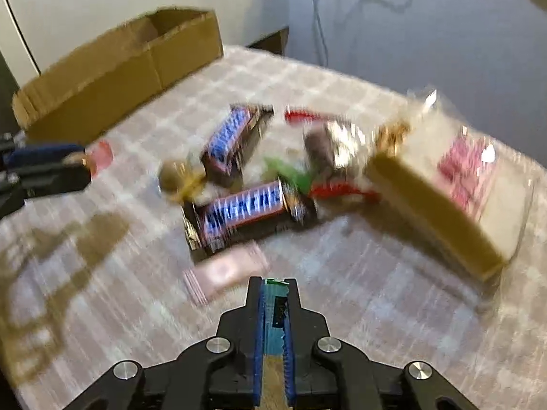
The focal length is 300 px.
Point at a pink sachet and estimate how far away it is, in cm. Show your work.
Location: (241, 263)
Edges: (188, 291), (262, 252)
Span in the image = sqrt((262 - 188)^2 + (291 - 252)^2) = 84 px
True span: about 4.9 cm
Distance = focal length * true span / span in the image = 300 * 4.9 / 84 = 17.5 cm
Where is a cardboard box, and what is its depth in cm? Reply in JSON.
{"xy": [93, 87], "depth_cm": 23.0}
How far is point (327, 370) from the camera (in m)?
0.072
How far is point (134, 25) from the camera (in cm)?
35.7
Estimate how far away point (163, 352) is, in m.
0.143
